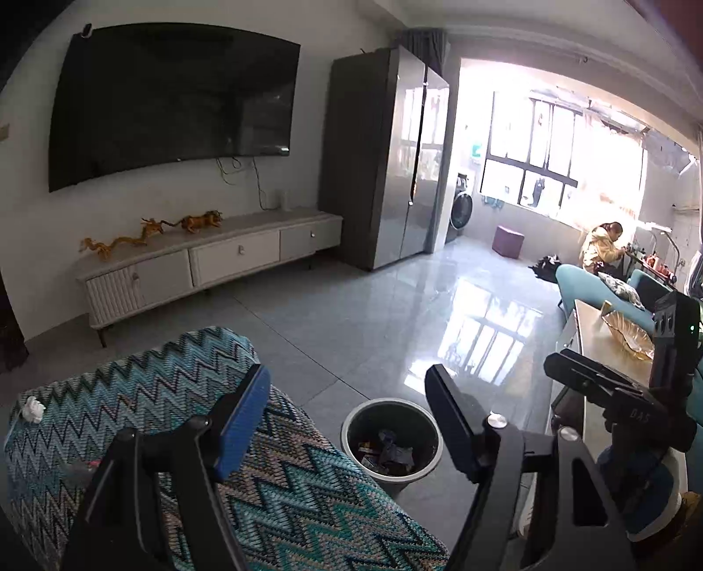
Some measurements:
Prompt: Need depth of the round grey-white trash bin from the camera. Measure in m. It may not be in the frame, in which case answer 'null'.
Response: Around 0.61 m.

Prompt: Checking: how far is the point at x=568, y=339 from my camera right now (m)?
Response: I'd estimate 0.95 m.

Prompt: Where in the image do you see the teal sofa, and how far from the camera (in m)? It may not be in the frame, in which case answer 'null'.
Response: x=579, y=281, 1.49 m

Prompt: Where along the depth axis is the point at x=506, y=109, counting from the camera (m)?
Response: The camera is 2.67 m from the point at x=506, y=109.

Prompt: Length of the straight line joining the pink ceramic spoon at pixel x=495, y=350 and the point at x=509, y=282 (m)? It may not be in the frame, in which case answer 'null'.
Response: null

